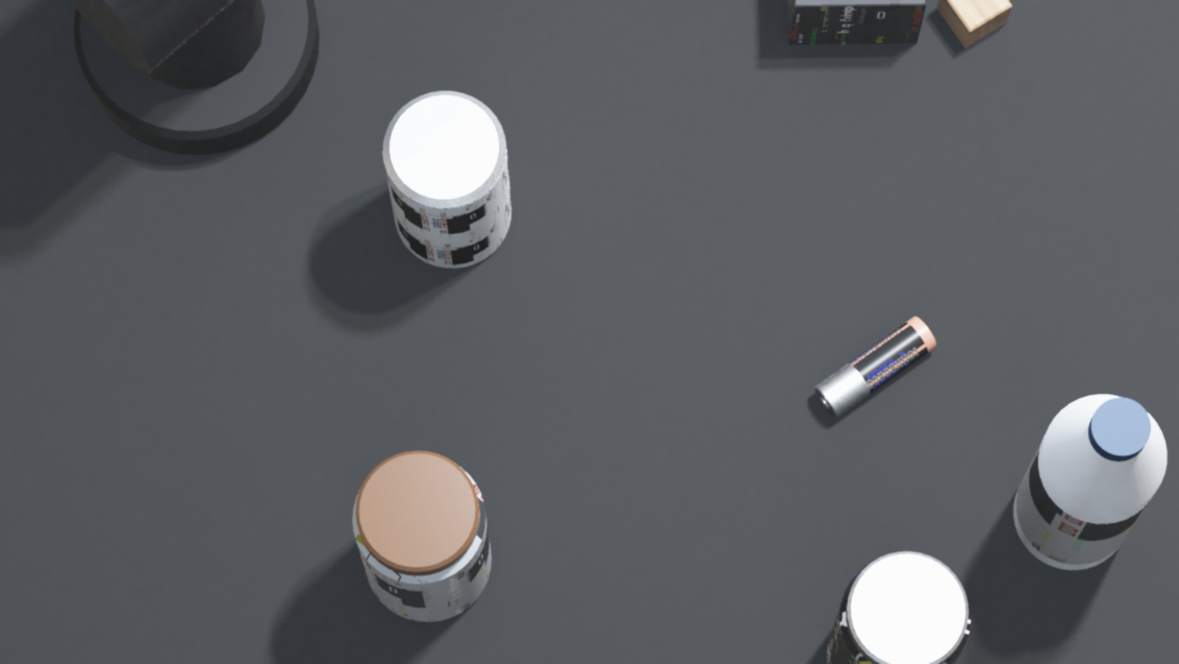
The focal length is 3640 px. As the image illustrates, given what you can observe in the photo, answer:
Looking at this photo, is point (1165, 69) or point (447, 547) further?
point (1165, 69)

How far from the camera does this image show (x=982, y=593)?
78.82 inches

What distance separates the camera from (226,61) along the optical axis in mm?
2021

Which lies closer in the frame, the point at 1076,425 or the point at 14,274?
the point at 1076,425

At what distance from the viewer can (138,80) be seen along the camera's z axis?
204.5cm

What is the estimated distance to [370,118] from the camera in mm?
2076

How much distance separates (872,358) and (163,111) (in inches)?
16.51

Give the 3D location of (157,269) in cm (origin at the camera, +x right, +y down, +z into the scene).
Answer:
(-24.3, -3.5, 205.2)

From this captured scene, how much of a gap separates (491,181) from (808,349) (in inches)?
8.67

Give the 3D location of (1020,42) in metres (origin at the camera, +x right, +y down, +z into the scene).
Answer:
(0.247, -0.166, 2.087)

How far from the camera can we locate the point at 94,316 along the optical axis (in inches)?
80.52

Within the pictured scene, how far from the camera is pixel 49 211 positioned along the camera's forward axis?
6.763 ft

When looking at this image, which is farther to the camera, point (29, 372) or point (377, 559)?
point (29, 372)

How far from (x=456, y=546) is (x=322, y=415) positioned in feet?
0.607

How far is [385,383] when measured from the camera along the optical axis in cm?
203.4

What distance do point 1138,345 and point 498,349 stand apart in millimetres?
358

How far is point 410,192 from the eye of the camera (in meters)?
1.938
